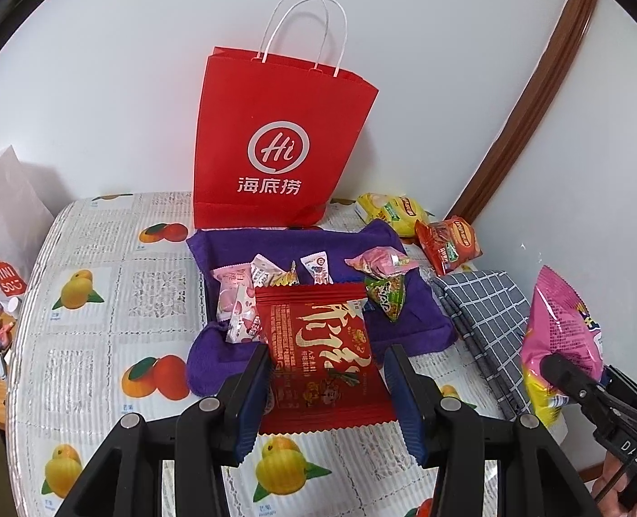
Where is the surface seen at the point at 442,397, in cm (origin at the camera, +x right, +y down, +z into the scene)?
(4.0, 4.4, 7.5)

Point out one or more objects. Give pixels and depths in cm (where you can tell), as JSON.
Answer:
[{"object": "fruit-print tablecloth", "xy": [85, 351]}, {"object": "red paper bag", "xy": [279, 146], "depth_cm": 36.0}, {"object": "purple towel", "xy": [289, 246], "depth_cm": 43.2}, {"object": "red snack packet", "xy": [320, 354], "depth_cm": 10.9}]

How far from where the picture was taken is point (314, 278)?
0.402 meters

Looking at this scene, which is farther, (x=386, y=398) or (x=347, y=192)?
(x=347, y=192)

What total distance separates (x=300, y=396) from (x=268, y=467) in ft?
0.653

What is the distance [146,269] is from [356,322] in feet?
1.123

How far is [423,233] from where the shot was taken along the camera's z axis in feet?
1.797

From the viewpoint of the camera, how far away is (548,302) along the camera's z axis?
0.439 feet

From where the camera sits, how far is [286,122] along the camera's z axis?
0.334 m

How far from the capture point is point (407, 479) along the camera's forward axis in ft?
0.764

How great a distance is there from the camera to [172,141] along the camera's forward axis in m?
0.408

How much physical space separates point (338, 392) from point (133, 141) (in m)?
0.501

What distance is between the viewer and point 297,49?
1.158 ft

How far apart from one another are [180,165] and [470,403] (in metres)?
0.628

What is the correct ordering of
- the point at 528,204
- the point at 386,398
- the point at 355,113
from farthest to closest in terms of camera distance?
1. the point at 528,204
2. the point at 355,113
3. the point at 386,398

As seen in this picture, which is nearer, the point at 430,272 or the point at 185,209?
the point at 185,209

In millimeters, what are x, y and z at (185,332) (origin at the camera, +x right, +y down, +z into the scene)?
(-160, 85, 298)

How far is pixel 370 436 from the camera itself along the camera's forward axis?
270 mm
